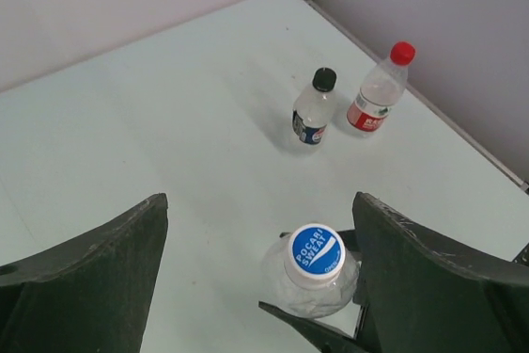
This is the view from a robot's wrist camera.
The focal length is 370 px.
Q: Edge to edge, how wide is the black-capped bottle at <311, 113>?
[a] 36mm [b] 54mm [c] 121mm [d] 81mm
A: b
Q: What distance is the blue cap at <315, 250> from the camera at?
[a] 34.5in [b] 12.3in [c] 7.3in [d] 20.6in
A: c
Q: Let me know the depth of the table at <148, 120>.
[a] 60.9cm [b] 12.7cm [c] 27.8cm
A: a
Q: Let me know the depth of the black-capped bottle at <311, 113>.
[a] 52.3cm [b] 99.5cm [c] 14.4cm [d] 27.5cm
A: a
